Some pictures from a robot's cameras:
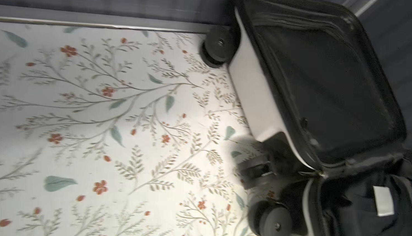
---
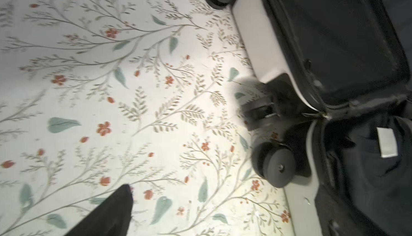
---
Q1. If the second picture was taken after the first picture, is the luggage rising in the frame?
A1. yes

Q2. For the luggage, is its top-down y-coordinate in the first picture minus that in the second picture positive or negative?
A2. positive

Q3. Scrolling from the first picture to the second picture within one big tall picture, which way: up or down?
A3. down

